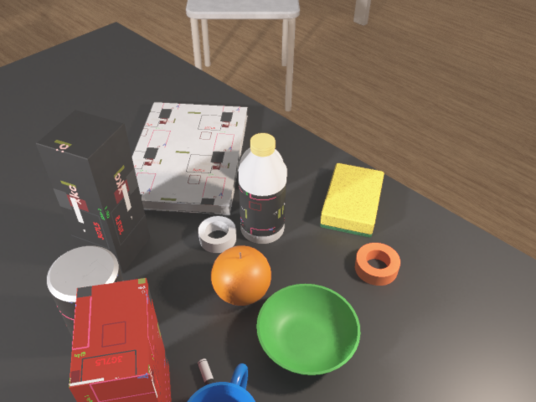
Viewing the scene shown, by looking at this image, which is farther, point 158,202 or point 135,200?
point 158,202

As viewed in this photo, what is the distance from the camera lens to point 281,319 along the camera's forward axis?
63.2 centimetres

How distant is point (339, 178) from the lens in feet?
2.555

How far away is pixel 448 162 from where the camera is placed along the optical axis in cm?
209.4

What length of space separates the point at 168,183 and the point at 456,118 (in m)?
1.836

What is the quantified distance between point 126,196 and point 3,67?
59.7cm

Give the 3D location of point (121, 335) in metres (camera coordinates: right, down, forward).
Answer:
(-0.121, 0.112, 0.434)

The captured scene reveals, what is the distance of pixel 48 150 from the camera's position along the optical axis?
56.4 centimetres

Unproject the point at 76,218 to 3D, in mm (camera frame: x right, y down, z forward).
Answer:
(-233, 21, 637)

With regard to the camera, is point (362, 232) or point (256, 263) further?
point (362, 232)

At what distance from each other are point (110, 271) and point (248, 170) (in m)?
0.206

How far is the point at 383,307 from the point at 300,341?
118 millimetres

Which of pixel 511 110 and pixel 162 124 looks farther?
pixel 511 110

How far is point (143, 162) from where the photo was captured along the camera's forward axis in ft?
2.675

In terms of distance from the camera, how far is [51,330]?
0.627 m

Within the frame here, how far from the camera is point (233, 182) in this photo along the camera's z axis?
2.580 feet

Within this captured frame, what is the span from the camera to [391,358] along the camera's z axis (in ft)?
1.987

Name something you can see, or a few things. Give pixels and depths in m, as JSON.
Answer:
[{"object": "bowl", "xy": [308, 329], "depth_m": 0.627}, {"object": "book", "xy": [189, 157], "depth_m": 0.825}]
